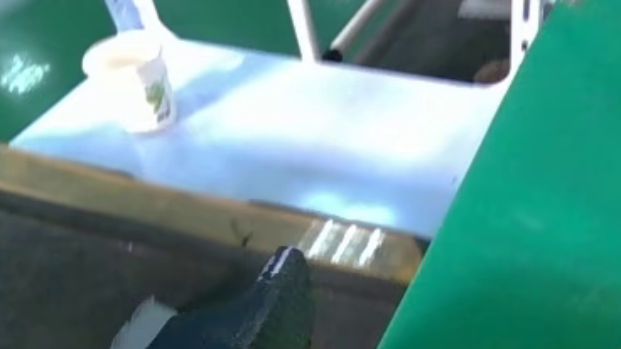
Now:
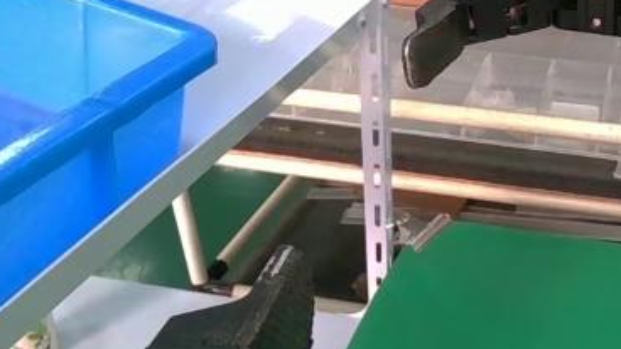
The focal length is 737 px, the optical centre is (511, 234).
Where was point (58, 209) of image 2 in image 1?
out of view
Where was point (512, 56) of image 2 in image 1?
out of view
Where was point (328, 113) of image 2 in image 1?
out of view
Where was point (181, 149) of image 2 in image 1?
out of view
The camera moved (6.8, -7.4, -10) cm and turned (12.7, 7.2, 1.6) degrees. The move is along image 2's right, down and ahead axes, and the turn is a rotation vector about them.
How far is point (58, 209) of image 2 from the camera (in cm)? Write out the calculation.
Match in image 1: out of view, so can't triangulate
Depth by eye ≈ 29.7 cm
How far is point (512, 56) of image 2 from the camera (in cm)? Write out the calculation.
Match in image 1: out of view, so can't triangulate
Depth by eye ≈ 122.9 cm
